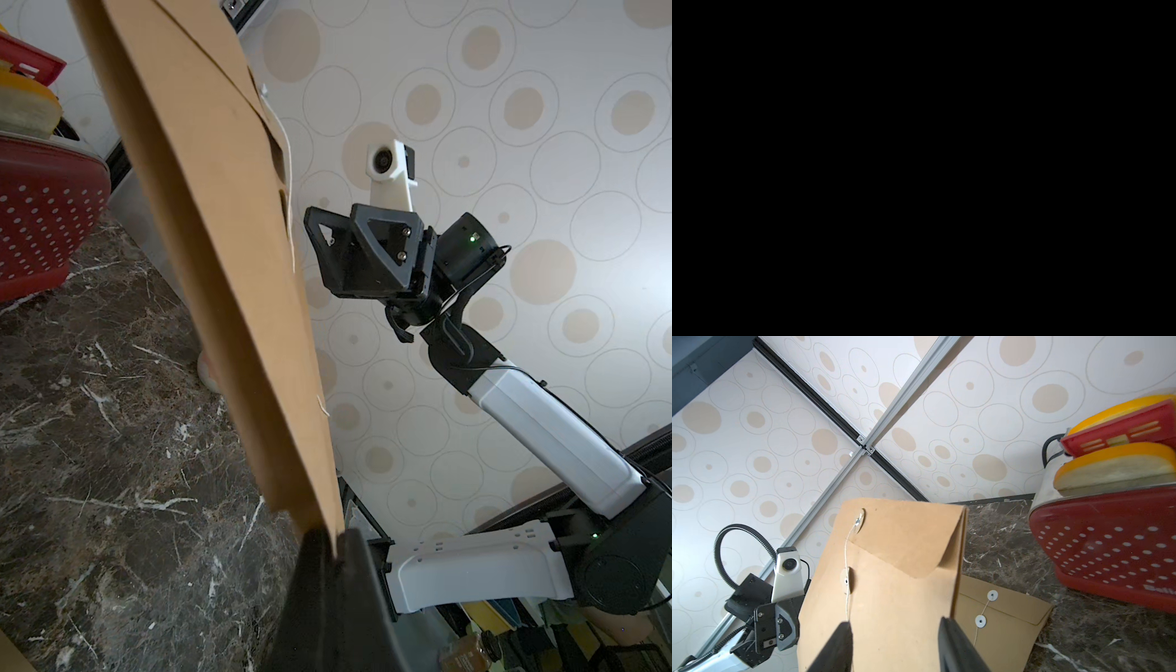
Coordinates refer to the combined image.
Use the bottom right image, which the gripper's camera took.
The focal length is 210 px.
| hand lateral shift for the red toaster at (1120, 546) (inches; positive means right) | 10.1 |
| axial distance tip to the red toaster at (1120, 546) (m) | 0.136 |
